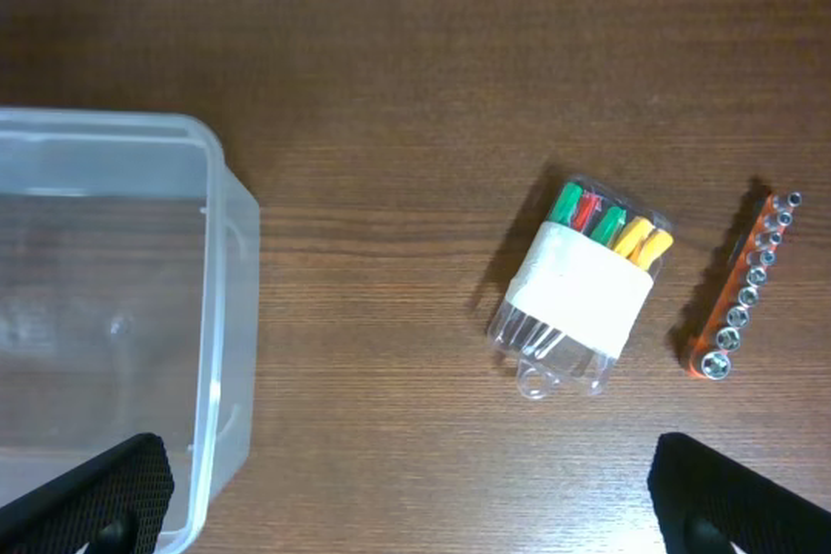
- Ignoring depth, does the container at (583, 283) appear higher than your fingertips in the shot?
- yes
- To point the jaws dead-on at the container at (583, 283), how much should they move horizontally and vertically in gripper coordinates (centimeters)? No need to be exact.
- right 10 cm, down 5 cm
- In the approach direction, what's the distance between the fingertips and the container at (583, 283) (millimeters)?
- roughly 179 mm
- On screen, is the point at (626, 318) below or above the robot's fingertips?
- above
